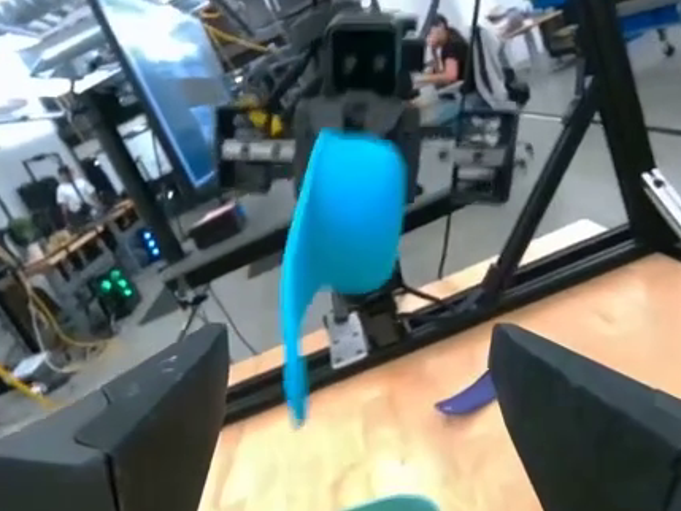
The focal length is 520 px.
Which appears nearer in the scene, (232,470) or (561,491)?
(561,491)

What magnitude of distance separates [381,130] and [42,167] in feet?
17.419

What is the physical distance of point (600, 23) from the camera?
580 millimetres

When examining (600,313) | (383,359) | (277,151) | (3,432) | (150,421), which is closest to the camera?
(150,421)

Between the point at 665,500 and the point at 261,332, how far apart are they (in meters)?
2.929

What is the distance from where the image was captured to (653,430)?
0.209 feet

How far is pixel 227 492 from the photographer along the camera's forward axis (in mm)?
567

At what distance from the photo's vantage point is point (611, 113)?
613 millimetres

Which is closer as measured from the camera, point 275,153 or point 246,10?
point 275,153

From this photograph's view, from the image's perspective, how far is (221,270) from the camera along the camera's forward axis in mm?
1070

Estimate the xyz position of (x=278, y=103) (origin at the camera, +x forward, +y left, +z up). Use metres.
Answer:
(0.345, 0.042, 0.102)

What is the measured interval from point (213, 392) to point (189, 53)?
1322 mm

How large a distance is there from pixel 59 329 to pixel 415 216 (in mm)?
3782

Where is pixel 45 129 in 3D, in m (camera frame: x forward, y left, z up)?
(4.799, 2.839, 1.213)

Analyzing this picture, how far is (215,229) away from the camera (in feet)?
3.607

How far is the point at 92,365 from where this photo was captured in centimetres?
366.1

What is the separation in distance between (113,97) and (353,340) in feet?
2.413

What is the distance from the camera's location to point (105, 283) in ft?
14.561

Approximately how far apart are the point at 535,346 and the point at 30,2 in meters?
4.642

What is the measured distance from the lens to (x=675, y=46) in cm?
456.5

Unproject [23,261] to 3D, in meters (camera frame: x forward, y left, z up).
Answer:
(3.892, 2.491, -0.043)

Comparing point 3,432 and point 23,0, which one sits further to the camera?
point 23,0

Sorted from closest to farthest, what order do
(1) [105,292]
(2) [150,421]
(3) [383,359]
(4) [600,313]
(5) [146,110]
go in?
(2) [150,421], (4) [600,313], (3) [383,359], (5) [146,110], (1) [105,292]
